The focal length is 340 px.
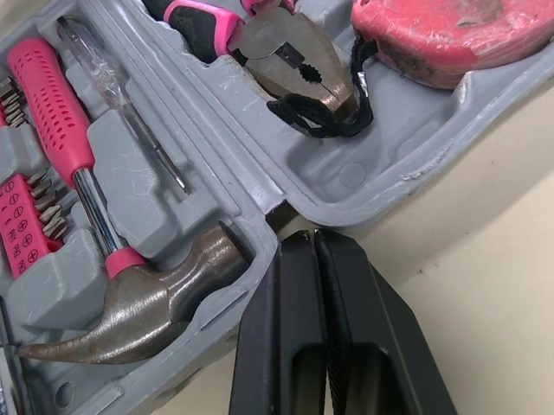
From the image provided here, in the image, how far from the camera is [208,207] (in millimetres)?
108

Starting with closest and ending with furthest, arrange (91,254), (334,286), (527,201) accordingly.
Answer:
(334,286)
(527,201)
(91,254)

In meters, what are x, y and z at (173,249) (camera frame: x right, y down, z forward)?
(-0.034, 0.013, 0.109)

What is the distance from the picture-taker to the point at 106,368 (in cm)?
10.6

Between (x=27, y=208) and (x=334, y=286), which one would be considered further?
(x=27, y=208)

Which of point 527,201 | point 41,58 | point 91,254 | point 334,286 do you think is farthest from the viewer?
point 41,58

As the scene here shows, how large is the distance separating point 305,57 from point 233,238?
64 millimetres

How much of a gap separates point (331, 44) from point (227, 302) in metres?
0.086

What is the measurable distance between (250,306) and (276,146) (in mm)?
51

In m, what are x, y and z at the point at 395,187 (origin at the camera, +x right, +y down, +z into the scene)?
(0.029, -0.005, 0.084)

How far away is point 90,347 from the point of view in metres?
0.097

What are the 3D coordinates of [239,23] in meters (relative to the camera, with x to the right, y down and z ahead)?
(-0.014, -0.069, 0.127)

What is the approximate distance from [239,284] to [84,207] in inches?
2.90

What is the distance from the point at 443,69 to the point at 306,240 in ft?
0.200

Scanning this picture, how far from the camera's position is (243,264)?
94 millimetres

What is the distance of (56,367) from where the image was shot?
115 millimetres

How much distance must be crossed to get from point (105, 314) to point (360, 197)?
0.082m

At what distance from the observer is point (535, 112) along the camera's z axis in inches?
3.76

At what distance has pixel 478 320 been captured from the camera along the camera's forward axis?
0.084m

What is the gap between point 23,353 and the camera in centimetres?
10.0

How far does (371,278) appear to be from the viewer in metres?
0.072

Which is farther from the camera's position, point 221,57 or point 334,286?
point 221,57
